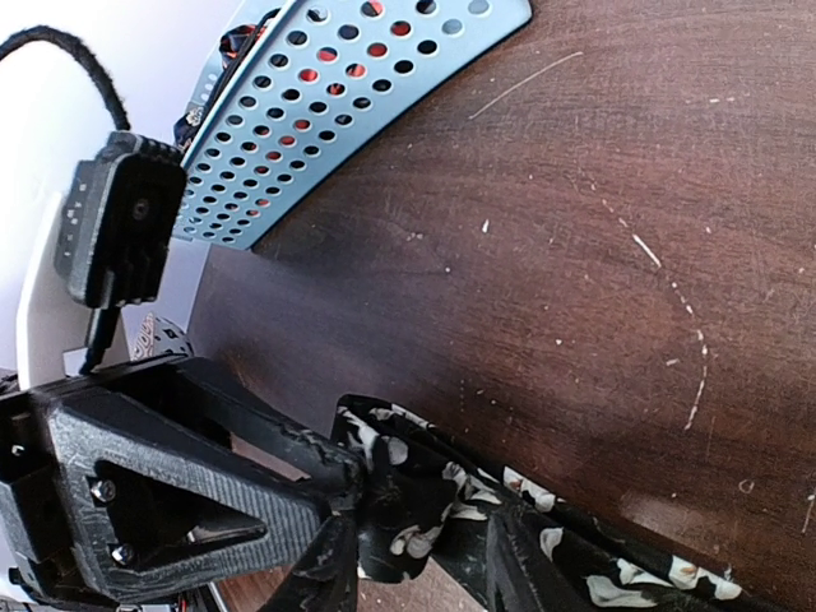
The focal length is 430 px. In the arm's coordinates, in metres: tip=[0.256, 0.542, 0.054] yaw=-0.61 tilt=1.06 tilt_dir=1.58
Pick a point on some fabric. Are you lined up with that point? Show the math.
Fabric: at (435, 491)
Where the gripper would land if lowered vertically: (511, 518)
Gap right in the picture ≈ -0.013 m
Gap up in the picture ≈ 0.010 m
Picture right, in the arm's axes = (cos(yaw), sin(yaw)) = (cos(-0.61), sin(-0.61)) = (0.820, -0.573)
Picture up, in the arm's axes = (-sin(yaw), cos(yaw)) = (0.573, 0.820)
Move = gap right × picture right + gap up × picture up = -0.013 × (0.820, -0.573) + 0.010 × (0.573, 0.820) = (-0.005, 0.016) m
Target = tip + move = (0.256, 0.542) + (-0.005, 0.016) = (0.251, 0.558) m
Distance to move = √((-0.005)² + 0.016²) = 0.017 m
Lined up (within 0.02 m)? 0.017 < 0.02, so yes
